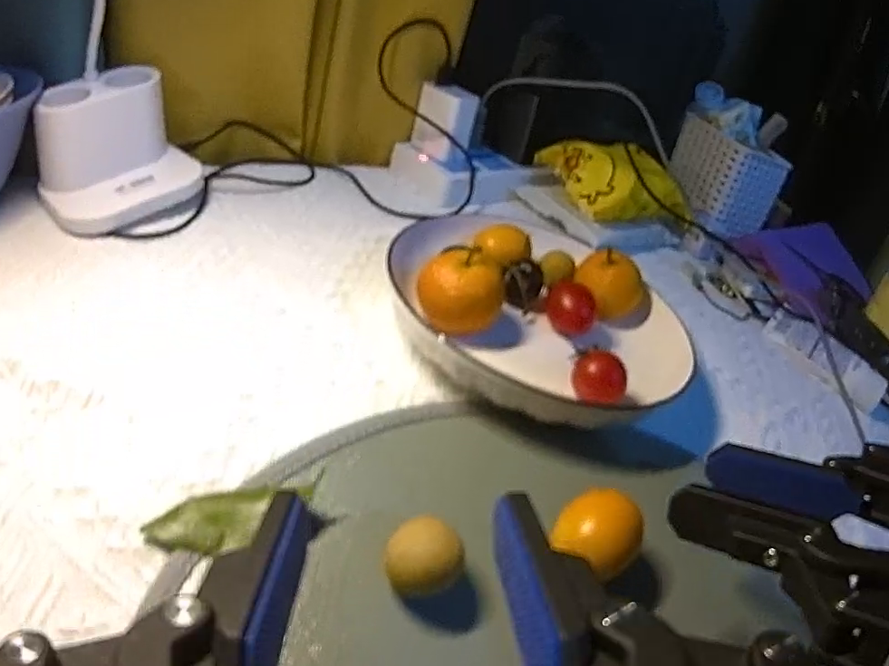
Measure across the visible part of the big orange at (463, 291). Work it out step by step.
Physical size ~ 4.2 cm
Endpoints: (417, 291), (503, 291)
Size in the image = 503 - 417 = 86 px
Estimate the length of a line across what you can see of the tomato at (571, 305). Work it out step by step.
Physical size ~ 3.0 cm
Endpoints: (571, 281), (571, 336)
Size in the image = 336 - 281 = 55 px
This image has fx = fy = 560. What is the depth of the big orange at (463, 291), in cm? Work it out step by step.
Depth = focal length * physical size / size in the image = 560 * 4.2 / 86 = 27.3 cm
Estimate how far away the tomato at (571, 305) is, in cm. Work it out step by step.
Depth = focal length * physical size / size in the image = 560 * 3.0 / 55 = 30.5 cm
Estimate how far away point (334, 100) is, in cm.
39.4
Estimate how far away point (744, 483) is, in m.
0.16
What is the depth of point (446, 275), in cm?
26.1
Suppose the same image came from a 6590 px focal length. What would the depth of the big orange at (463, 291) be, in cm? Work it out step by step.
Depth = focal length * physical size / size in the image = 6590 * 4.2 / 86 = 321.8 cm
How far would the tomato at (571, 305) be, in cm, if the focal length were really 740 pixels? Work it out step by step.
Depth = focal length * physical size / size in the image = 740 * 3.0 / 55 = 40.4 cm
